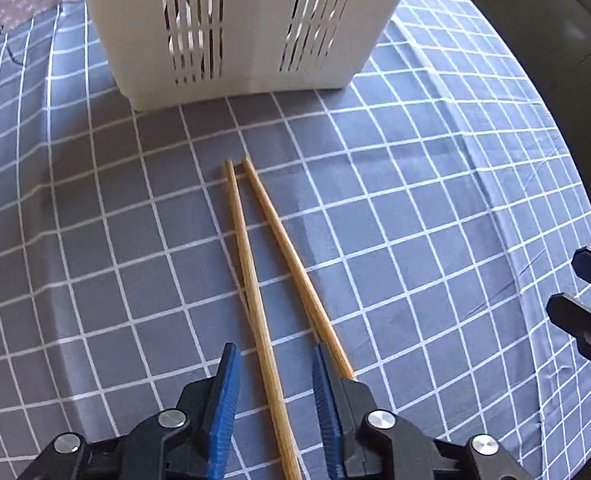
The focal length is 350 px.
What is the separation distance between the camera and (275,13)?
0.122m

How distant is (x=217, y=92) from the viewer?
170 mm

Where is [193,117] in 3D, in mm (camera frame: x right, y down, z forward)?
(-53, -67, 171)

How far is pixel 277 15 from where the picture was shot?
124 millimetres

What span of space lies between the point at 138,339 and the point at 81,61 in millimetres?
180

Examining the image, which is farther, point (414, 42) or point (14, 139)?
point (414, 42)

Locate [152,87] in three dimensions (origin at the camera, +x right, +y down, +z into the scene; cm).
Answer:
(-6.9, -7.7, 14.9)

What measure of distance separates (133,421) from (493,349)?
19.3cm

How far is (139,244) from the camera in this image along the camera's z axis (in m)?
0.149

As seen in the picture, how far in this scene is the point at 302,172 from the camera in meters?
0.173

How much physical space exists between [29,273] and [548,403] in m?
0.322

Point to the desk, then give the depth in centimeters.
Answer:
(26,251), 13.6 centimeters

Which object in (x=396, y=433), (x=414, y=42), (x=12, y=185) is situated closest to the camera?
(x=396, y=433)

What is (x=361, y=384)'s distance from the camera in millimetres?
91

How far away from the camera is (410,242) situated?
17.5cm

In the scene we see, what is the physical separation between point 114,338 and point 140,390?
0.026 metres

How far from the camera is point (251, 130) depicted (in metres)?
0.175

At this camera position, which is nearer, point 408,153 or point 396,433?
point 396,433
